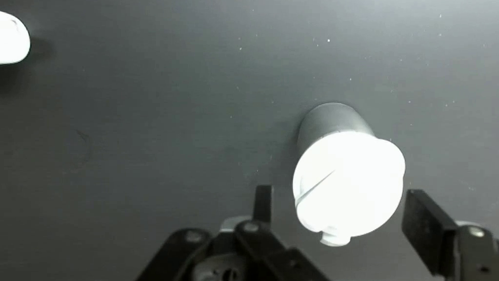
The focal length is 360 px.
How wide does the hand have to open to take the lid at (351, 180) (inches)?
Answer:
3.5 inches.
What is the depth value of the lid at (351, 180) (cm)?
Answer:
28.6 centimeters.
